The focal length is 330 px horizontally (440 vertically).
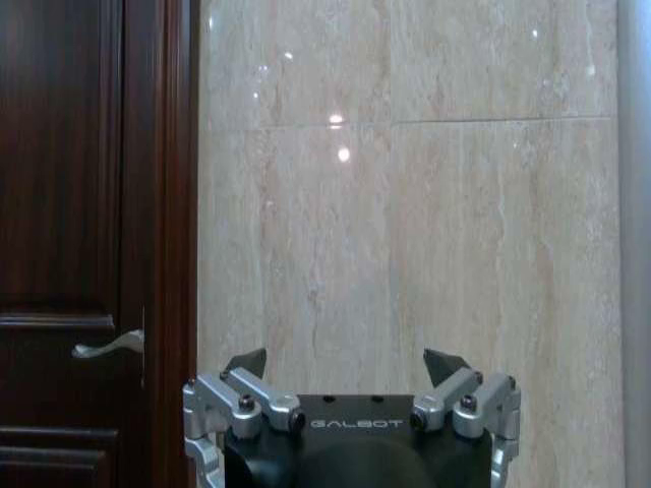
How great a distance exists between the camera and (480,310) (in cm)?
39.6

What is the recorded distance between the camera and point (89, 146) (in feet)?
1.839

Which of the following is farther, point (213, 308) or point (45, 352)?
point (45, 352)

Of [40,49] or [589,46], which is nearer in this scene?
[589,46]

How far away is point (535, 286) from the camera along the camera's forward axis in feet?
1.283

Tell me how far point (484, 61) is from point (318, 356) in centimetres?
34.5

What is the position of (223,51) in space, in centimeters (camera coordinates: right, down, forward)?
(-14.1, -19.8, 43.7)

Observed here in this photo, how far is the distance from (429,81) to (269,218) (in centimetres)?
24.1

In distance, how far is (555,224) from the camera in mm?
391

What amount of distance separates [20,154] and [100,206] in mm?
167

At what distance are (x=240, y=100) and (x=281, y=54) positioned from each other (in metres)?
0.070

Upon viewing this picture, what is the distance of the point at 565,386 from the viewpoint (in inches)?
15.14

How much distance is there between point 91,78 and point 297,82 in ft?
1.313

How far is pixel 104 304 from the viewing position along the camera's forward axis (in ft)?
1.802

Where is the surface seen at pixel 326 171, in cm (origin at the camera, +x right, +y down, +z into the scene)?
(-0.3, -7.4, 41.9)

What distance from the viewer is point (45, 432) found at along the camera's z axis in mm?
552

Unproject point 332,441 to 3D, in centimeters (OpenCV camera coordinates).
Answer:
(0.1, 5.2, 11.6)

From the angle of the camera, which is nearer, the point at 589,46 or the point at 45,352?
the point at 589,46

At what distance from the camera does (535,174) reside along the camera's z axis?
15.54 inches

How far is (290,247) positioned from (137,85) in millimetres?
370

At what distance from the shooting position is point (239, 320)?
1.394ft
